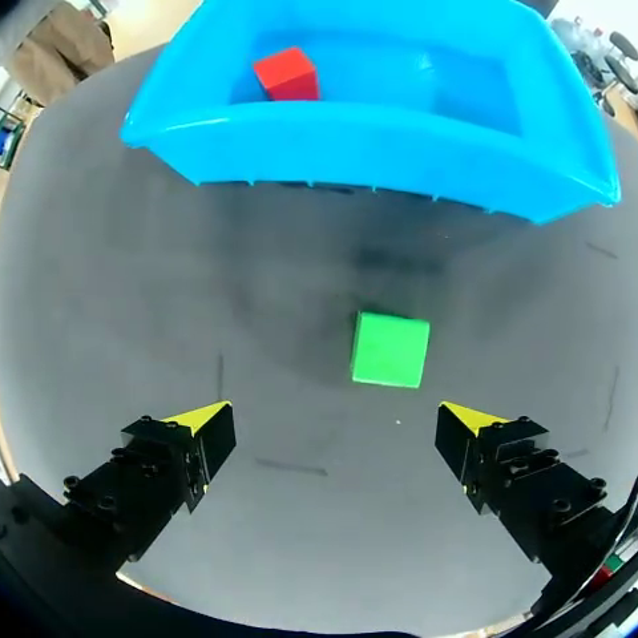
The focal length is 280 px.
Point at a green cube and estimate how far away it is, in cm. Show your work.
Location: (391, 344)
Edges: (354, 346), (425, 355)
Size in pixels = √((425 - 354)² + (355 - 346)²) = 72 px
Actual size ≈ 3.1 cm
Distance = focal length · actual size / size in pixels = 280 · 3.1 / 72 = 12.1 cm
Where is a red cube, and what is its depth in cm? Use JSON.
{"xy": [287, 72], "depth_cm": 11.1}
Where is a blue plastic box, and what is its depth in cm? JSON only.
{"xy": [459, 100], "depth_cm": 14.1}
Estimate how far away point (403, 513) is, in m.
0.145
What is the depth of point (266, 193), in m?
0.146
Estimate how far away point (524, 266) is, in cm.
14.5
